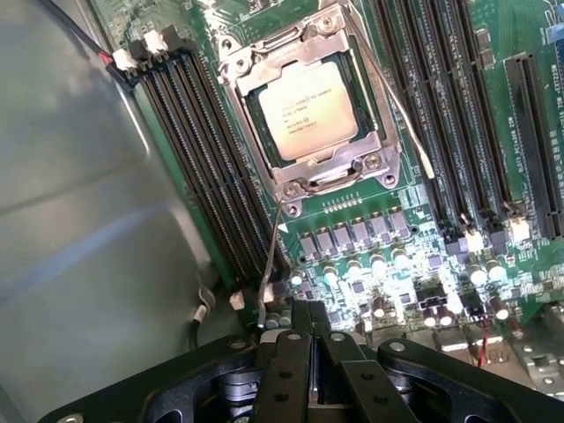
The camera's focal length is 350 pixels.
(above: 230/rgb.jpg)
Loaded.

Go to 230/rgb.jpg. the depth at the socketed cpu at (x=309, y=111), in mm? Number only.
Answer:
174
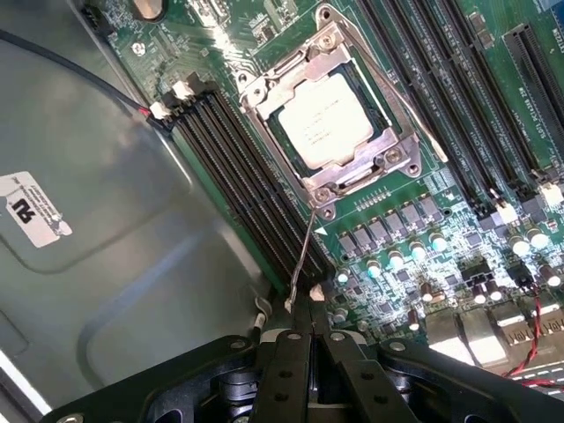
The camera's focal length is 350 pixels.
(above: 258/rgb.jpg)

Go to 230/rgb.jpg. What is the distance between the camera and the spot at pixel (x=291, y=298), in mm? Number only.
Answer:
224
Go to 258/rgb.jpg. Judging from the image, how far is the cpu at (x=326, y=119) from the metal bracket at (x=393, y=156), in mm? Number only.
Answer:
42
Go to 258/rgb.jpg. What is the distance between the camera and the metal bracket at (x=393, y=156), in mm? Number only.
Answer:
188
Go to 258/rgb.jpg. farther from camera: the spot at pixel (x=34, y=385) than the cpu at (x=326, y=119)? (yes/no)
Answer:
no
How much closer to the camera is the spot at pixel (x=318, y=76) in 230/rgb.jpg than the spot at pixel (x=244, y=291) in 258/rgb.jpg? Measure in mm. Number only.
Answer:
60
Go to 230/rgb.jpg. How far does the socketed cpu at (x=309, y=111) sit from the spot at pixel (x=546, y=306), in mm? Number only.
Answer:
169
